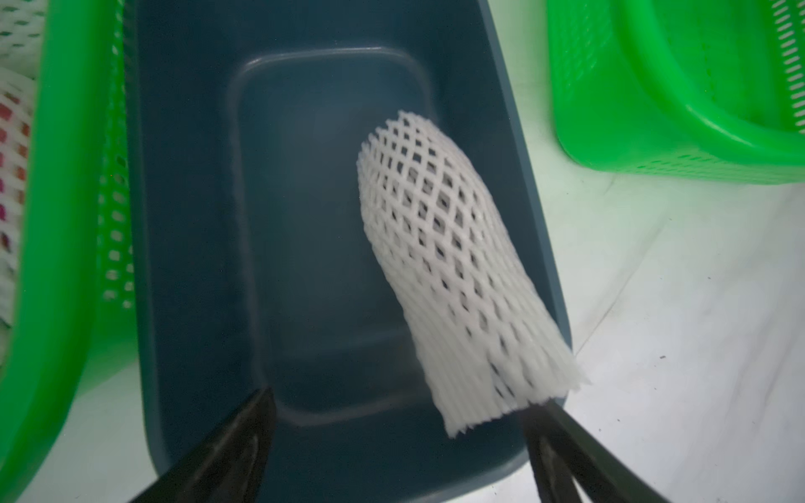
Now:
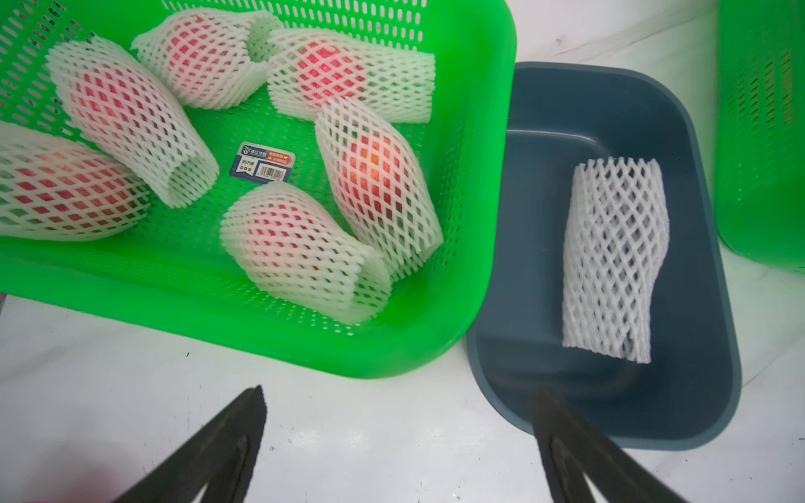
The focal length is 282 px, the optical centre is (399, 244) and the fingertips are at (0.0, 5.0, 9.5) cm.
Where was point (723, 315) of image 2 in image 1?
[545, 270]
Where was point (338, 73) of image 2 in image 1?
out of view
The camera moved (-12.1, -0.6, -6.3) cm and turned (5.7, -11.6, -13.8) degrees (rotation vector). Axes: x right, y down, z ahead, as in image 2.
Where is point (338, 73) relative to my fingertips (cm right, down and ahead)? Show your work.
Same point in image 1: out of view, so can't triangulate
Estimated depth ≈ 21.6 cm
Right of the camera ≈ -4.6 cm
Down from the camera ≈ -12.2 cm
Offset = (right, down, depth) − fingertips = (-4.6, -12.2, 21.6) − (0.0, 5.0, 9.5) = (-4.6, -17.2, 12.1) cm
Between the fingers? no
